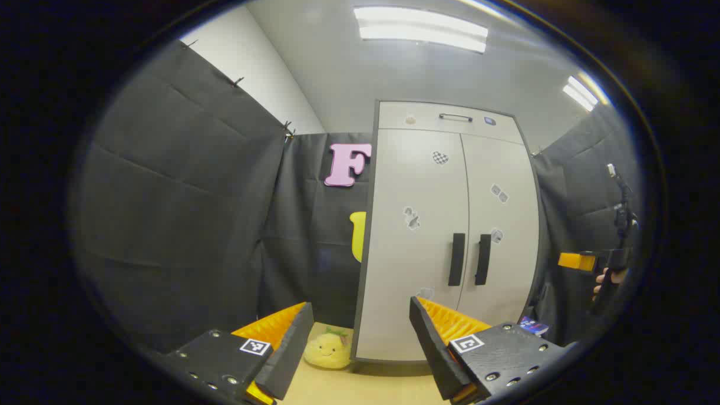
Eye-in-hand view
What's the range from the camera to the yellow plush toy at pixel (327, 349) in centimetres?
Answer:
41.7 cm
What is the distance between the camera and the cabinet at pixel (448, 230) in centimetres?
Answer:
42.8 cm
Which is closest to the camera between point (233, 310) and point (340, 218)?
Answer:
Point (233, 310)
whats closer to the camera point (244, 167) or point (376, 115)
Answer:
Point (376, 115)
